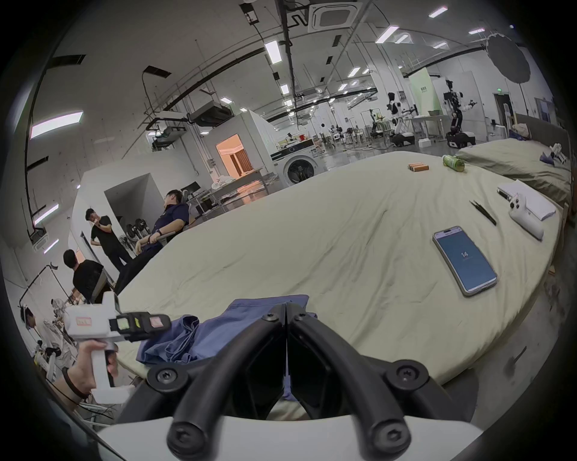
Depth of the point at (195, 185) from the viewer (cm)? 582.4 centimetres
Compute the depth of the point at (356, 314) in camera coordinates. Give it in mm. 221 millimetres
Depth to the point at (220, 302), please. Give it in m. 0.369 metres
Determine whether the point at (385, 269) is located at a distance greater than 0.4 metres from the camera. no
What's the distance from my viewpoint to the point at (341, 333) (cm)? 20.6 centimetres
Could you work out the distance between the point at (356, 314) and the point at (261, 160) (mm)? 7263 millimetres
